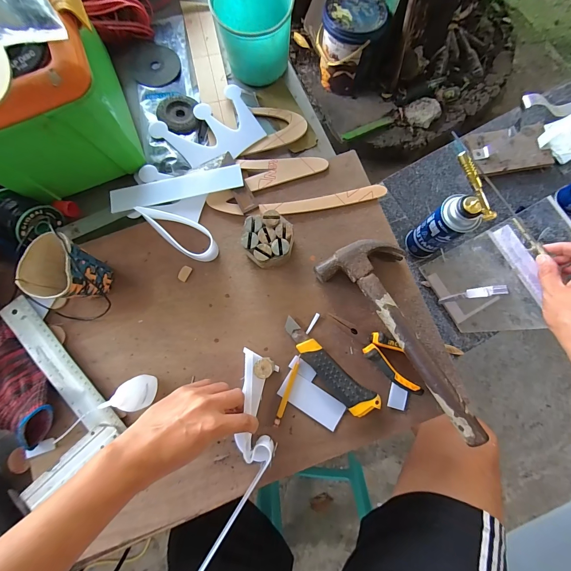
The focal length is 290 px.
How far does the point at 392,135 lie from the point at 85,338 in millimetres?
1262

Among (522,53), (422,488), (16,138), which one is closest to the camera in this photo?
(16,138)

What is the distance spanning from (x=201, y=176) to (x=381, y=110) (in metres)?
1.057

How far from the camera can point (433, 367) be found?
37.6 cm

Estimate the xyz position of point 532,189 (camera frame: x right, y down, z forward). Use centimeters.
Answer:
(55.6, -21.7, 66.1)

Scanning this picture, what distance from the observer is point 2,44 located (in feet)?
0.955

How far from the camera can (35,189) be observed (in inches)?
17.62

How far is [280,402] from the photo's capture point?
41.0 centimetres

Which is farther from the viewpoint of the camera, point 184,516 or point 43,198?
point 43,198

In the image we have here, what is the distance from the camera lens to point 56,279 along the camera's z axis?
40.0cm

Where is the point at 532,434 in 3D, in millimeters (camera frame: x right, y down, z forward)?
(913, 551, 1086)

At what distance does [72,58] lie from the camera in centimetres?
32.1

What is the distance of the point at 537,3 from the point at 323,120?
5.303 ft

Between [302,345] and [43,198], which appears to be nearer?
[302,345]

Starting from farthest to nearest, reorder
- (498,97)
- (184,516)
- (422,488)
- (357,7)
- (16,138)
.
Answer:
(498,97) > (357,7) > (422,488) > (184,516) > (16,138)

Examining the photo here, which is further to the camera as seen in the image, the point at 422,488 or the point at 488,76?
the point at 488,76

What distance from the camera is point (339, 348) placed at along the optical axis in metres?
0.425

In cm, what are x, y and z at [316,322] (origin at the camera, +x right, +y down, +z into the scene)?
(4.5, 5.5, 43.0)

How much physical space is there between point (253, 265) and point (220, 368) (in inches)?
6.29

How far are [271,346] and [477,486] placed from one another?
0.366 metres

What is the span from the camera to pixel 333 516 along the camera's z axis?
104.7 cm

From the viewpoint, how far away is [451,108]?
47.46 inches

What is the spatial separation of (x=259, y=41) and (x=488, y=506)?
29.92 inches
